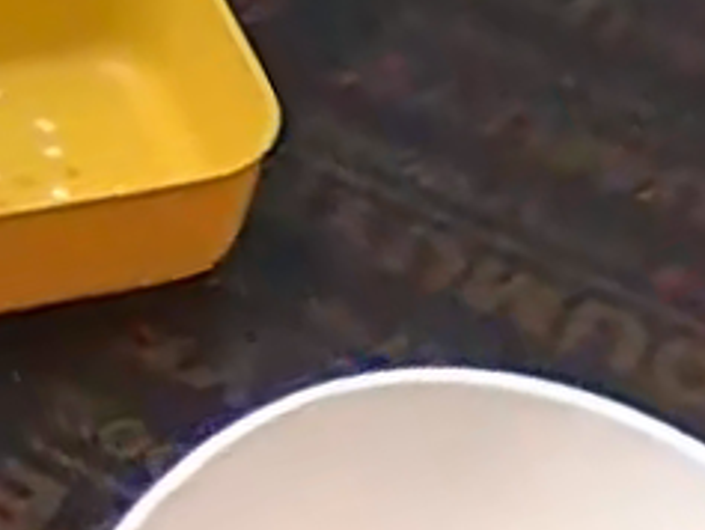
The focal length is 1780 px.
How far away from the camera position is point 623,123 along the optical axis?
0.687m

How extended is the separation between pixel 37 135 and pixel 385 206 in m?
0.128

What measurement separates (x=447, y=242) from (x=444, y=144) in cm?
5.6

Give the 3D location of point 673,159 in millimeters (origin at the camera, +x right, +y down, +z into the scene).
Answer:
(116, -38, 672)

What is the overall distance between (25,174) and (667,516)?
304mm

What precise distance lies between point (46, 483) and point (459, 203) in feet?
0.658

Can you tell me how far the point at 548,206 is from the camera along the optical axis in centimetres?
65.7

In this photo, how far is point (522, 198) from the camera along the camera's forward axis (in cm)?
66.3

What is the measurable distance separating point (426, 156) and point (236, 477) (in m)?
0.280

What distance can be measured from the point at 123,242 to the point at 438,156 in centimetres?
16.3

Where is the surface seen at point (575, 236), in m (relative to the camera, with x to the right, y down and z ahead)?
(0.078, -0.010, 0.643)

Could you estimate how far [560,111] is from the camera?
686mm

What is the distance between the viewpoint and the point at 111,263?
559mm

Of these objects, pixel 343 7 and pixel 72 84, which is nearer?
pixel 72 84

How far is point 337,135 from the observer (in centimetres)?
67.6

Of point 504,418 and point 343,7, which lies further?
point 343,7

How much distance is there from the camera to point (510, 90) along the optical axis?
27.35 inches

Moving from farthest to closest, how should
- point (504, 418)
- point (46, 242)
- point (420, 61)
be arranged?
point (420, 61) → point (46, 242) → point (504, 418)

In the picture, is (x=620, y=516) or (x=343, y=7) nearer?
(x=620, y=516)

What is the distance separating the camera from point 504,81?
69.9 centimetres

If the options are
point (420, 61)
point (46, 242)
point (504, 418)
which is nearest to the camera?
point (504, 418)

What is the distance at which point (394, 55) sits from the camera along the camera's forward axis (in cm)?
70.4

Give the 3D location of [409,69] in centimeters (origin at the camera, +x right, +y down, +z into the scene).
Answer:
(2.1, -7.6, 70.1)
